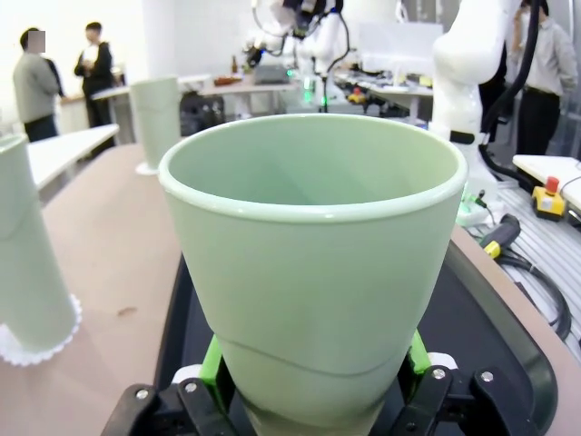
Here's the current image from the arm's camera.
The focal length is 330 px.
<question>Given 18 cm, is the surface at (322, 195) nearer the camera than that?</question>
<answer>yes</answer>
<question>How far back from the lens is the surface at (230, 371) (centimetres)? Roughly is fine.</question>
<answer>10 cm</answer>
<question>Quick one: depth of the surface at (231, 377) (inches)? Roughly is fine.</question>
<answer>4 in</answer>
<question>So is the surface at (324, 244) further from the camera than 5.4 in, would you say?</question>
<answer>no</answer>
